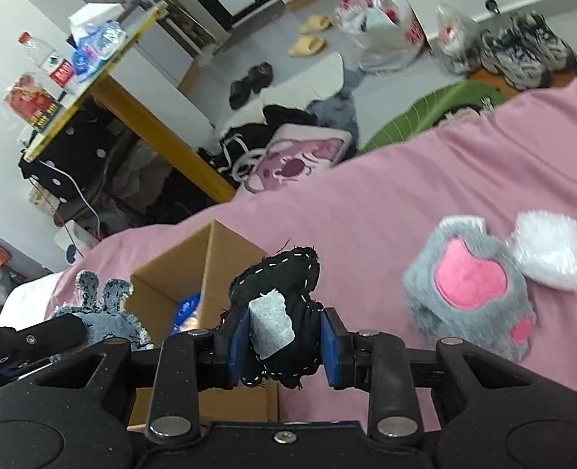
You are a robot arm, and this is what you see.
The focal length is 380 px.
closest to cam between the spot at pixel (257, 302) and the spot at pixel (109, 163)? spot at pixel (257, 302)
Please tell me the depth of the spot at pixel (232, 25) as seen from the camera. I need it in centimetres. 268.4
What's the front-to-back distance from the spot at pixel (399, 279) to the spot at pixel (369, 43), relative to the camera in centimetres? 80.3
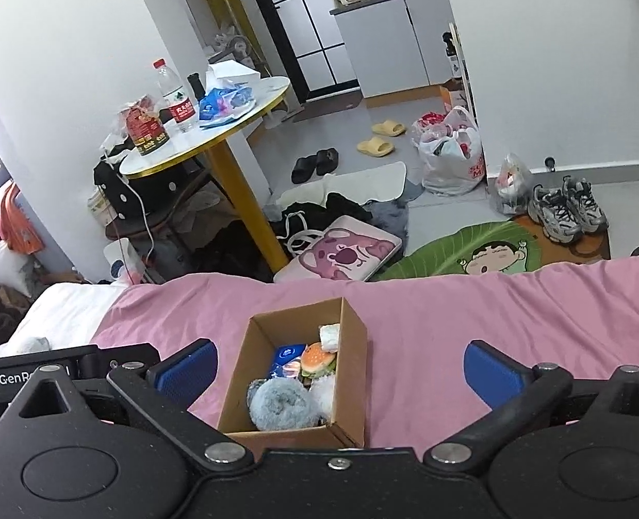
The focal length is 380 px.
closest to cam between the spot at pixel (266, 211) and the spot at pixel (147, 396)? spot at pixel (147, 396)
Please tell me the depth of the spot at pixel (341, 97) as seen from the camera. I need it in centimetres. 279.4
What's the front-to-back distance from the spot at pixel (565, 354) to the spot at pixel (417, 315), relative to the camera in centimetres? 14.6
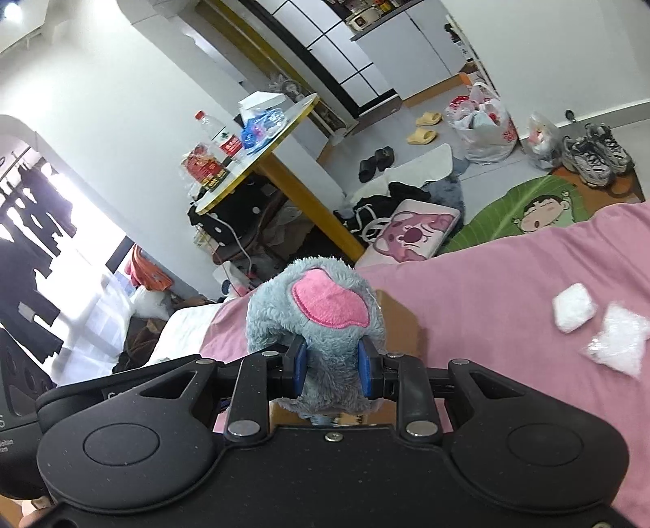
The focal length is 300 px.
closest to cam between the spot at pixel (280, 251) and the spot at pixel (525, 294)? spot at pixel (525, 294)
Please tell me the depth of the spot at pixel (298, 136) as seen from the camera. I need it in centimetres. 241.0
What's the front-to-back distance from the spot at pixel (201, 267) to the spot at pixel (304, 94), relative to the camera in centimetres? 94.4
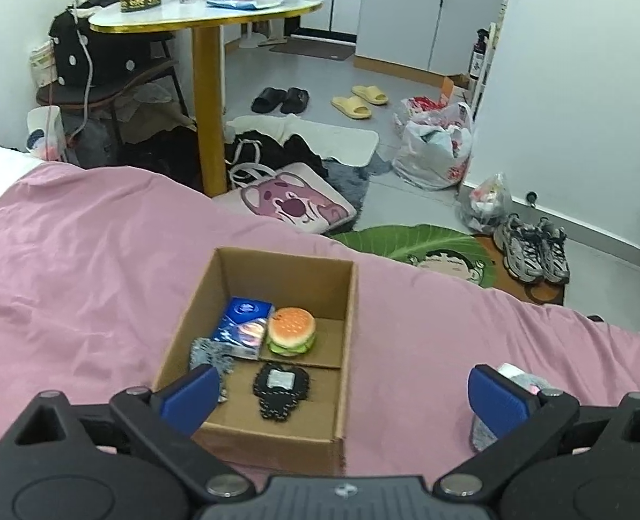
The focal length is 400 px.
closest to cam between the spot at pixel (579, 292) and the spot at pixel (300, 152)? spot at pixel (579, 292)
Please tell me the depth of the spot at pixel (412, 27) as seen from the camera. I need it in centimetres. 197.6
